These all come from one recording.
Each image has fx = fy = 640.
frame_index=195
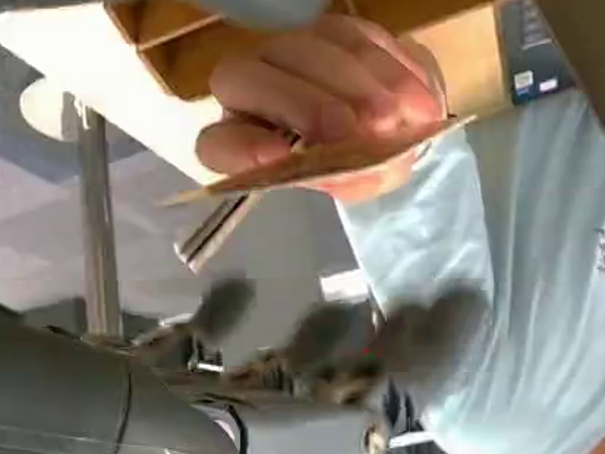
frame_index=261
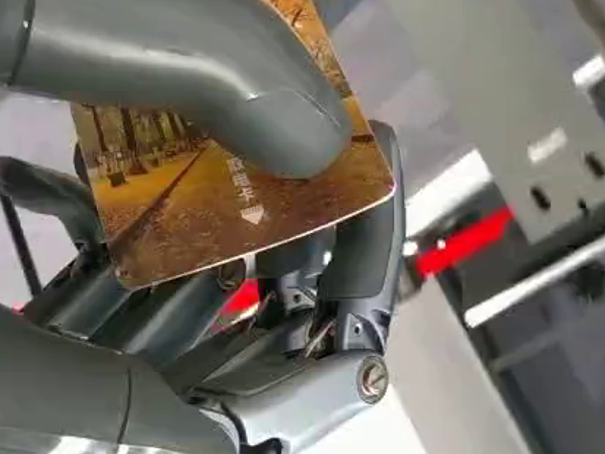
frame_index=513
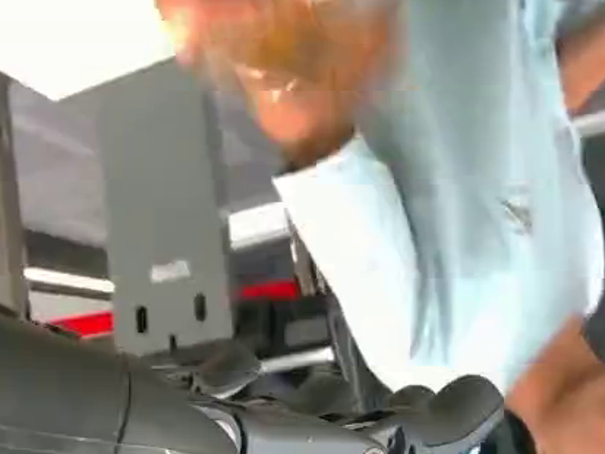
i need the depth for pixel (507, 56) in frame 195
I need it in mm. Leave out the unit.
568
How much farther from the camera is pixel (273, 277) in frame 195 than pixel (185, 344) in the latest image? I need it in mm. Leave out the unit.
166
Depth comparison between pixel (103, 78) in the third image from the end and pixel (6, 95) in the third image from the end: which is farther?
pixel (6, 95) in the third image from the end
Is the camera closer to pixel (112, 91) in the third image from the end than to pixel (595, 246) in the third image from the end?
yes
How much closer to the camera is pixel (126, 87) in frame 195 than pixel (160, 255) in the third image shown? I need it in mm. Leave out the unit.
601
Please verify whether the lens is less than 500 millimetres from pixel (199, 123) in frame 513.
no
